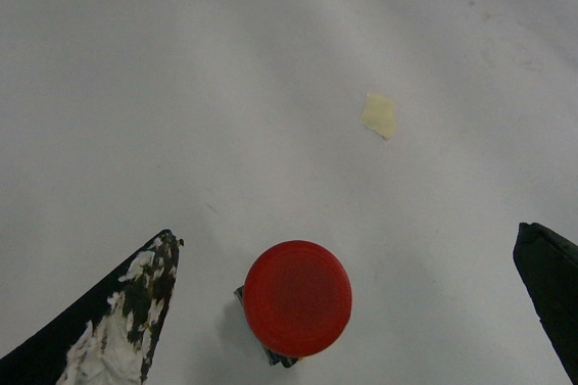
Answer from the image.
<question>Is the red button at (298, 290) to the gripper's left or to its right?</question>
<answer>Left.</answer>
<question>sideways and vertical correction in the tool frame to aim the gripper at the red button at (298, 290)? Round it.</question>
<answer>1 centimeter to the left / 4 centimeters down.</answer>
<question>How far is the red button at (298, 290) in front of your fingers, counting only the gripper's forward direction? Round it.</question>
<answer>About 2 centimeters.</answer>
